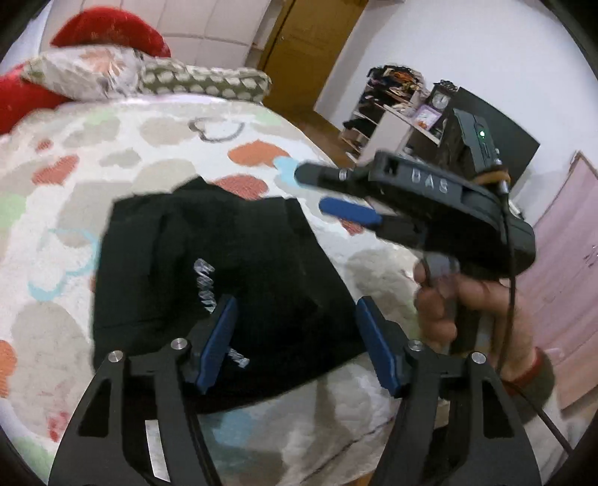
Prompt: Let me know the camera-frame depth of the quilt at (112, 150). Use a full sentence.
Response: In camera coordinates, the quilt at (112, 150) has a depth of 25.6 centimetres.

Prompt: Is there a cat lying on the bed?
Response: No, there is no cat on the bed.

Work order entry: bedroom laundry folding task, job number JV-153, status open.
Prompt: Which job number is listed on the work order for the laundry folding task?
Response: The job number listed is JV-153.

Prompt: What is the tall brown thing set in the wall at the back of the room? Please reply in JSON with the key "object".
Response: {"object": "door"}

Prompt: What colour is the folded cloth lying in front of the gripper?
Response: Black

